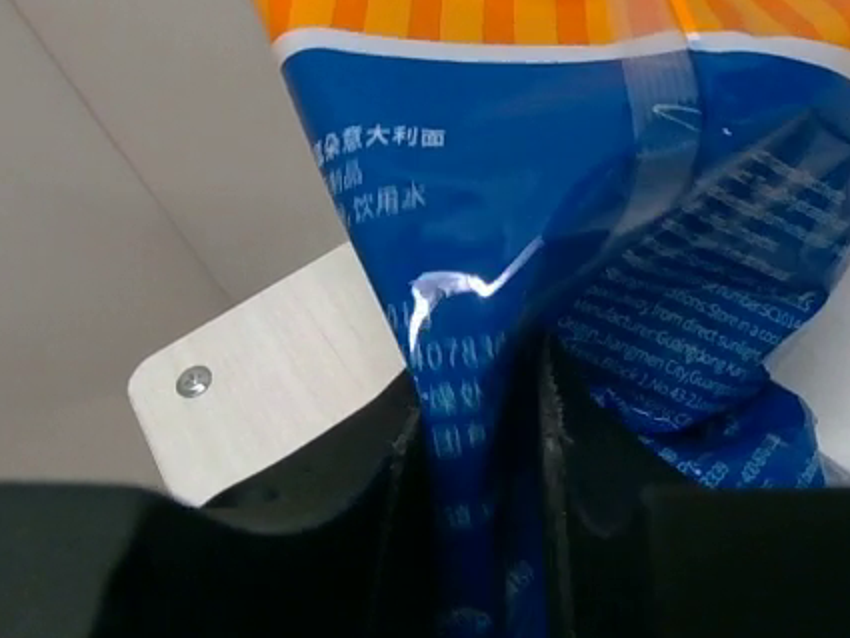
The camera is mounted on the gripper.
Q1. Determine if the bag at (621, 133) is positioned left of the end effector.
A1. nope

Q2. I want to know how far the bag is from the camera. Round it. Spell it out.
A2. twelve centimetres

